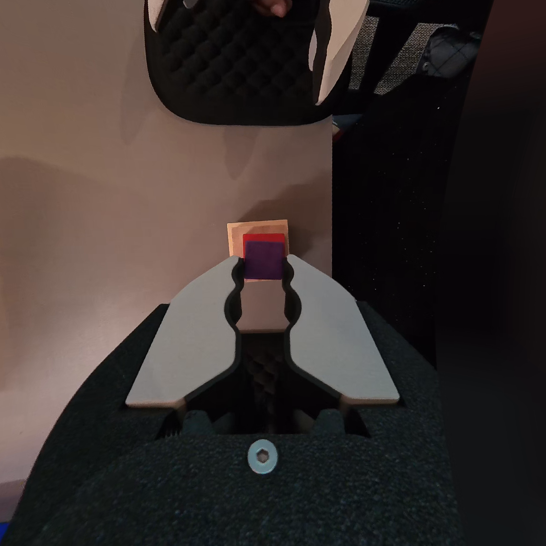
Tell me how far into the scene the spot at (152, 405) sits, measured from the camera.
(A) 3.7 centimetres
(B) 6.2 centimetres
(B) 6.2 centimetres
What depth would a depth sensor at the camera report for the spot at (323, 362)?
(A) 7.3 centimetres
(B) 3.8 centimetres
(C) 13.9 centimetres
(A) 7.3 centimetres
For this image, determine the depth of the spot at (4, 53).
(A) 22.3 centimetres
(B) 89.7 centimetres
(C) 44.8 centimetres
(A) 22.3 centimetres
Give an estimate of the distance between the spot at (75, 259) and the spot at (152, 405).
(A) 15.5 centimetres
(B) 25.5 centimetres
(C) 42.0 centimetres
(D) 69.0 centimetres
(B) 25.5 centimetres
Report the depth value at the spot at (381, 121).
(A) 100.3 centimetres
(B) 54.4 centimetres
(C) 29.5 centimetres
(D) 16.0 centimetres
(C) 29.5 centimetres
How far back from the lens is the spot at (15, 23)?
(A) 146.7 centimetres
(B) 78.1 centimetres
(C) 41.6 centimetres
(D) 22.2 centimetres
(D) 22.2 centimetres
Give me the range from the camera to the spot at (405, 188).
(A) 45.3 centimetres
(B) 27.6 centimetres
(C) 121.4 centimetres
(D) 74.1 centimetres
(B) 27.6 centimetres
